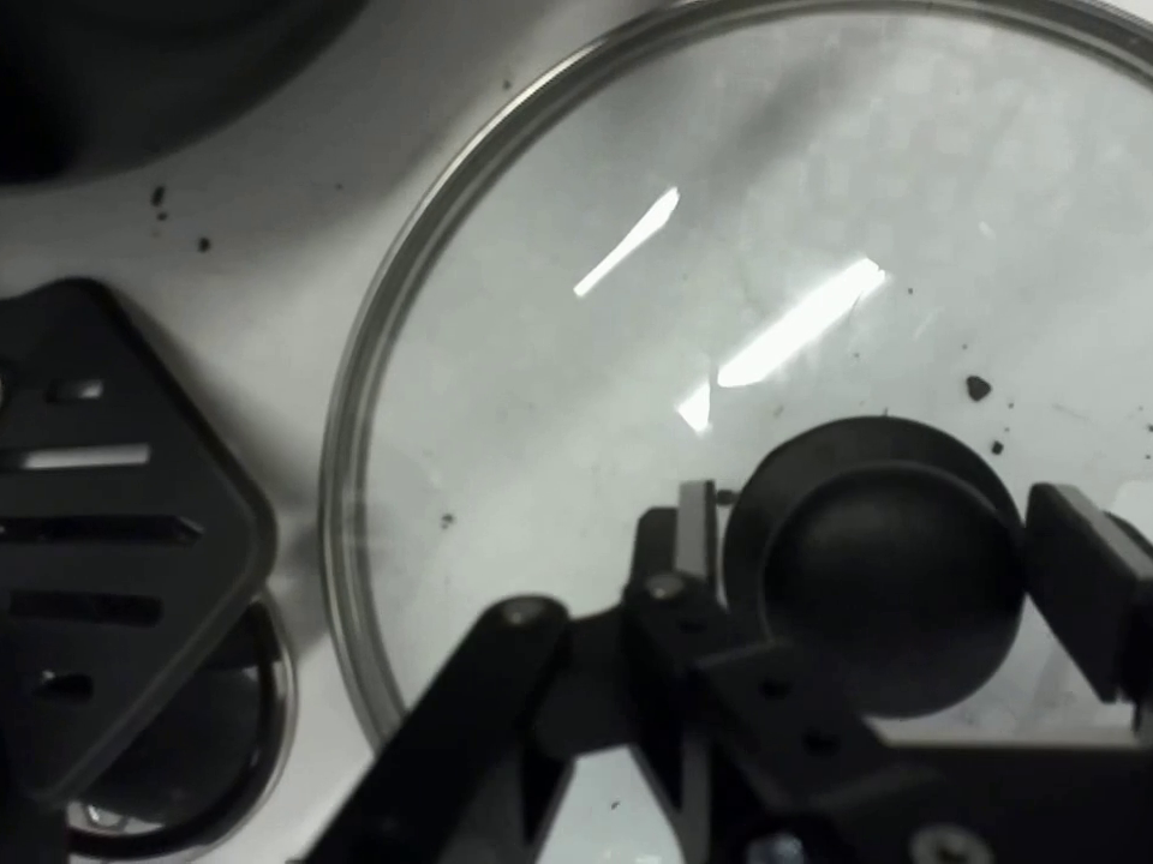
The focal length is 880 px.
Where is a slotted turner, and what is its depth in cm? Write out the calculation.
Position in the image: (94, 570)
Edges: (107, 291), (107, 769)
Span in the image = 769 - 291 = 478 px
Physical span ~ 11.4 cm
Depth = focal length * physical span / span in the image = 880 * 11.4 / 478 = 21.0 cm
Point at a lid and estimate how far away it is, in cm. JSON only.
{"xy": [898, 361], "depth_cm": 21.3}
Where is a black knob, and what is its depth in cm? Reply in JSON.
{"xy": [895, 589], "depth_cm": 15.2}
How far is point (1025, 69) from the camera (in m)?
0.20
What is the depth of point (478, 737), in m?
0.10
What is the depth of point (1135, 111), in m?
0.20
